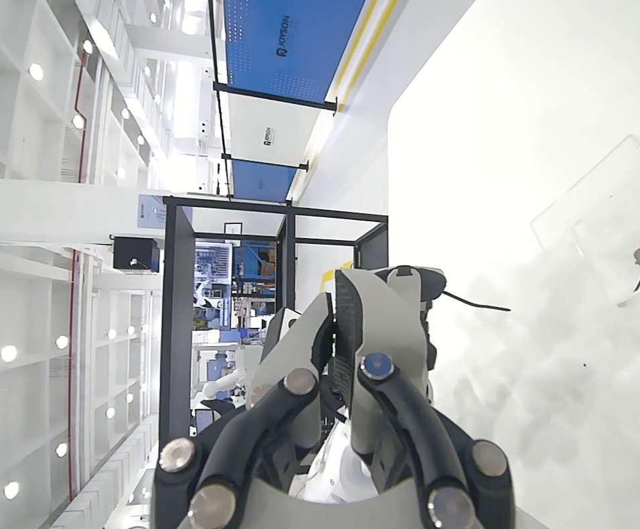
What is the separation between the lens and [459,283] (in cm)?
41.6

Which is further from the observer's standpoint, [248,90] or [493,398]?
[248,90]

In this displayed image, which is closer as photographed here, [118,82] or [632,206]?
[632,206]

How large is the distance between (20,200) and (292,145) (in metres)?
3.072

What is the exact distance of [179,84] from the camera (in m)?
5.329

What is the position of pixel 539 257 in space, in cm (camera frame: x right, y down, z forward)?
(21.5, -0.4, 29.5)

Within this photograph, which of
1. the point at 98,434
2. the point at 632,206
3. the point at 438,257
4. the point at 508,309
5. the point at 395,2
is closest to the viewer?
the point at 632,206

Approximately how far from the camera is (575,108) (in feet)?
0.877

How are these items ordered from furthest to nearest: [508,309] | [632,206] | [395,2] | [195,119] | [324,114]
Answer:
[195,119] > [324,114] > [395,2] > [508,309] > [632,206]

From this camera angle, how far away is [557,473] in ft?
0.829

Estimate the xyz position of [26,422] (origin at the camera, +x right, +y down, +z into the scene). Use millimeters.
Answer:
(-3377, 1811, 3640)

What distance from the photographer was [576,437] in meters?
0.240

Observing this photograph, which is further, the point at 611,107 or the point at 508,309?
the point at 508,309

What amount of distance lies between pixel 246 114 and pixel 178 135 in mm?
2052

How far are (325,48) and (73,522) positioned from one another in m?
5.906

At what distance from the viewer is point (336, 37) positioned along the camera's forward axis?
10.019 feet

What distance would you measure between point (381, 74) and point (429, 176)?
2660mm

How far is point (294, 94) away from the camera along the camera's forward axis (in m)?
3.774

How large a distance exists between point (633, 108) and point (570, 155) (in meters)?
0.059

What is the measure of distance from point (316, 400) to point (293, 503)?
0.086 ft

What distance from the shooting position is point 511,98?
347 mm

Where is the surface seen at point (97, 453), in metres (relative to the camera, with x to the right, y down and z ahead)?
(-3.190, 2.714, 4.542)

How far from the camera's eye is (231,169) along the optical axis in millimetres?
5082
